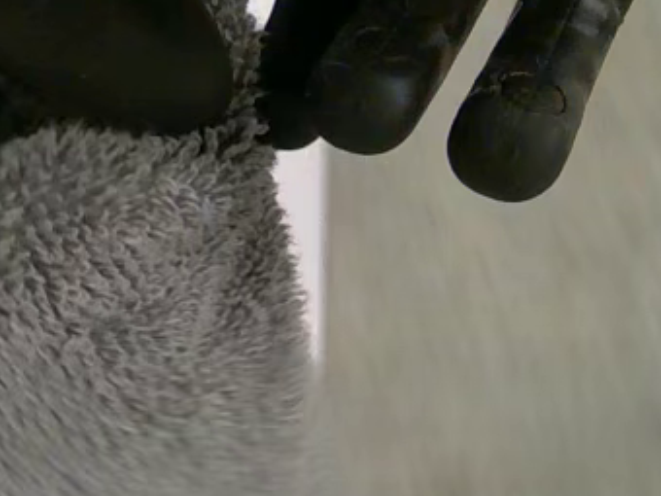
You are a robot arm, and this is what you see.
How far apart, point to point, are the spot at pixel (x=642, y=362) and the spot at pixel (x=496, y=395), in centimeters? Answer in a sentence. The distance from the spot at pixel (x=642, y=362) to the spot at pixel (x=496, y=395) is 11.0 centimeters.
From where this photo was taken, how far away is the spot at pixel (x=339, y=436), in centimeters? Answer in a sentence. Relative to the camera, the spot at pixel (x=339, y=436) sits at a depth of 64.8 centimeters.
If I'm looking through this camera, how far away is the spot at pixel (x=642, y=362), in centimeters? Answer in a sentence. Along the camera's viewing axis, the spot at pixel (x=642, y=362) is 59.8 centimeters out.
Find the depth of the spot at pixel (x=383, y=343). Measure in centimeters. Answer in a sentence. The camera's distance to the spot at pixel (x=383, y=343) comes out to 66.7 centimeters.
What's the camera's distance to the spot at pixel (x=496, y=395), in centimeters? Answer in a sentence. From the viewpoint of this photo, the spot at pixel (x=496, y=395) is 62.3 centimeters away.
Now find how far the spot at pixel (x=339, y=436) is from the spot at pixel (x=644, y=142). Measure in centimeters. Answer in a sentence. The spot at pixel (x=644, y=142) and the spot at pixel (x=339, y=436) sit about 35.5 centimeters from each other.
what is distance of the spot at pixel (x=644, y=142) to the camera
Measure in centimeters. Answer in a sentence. Along the camera's viewing axis, the spot at pixel (x=644, y=142) is 66.3 centimeters out.
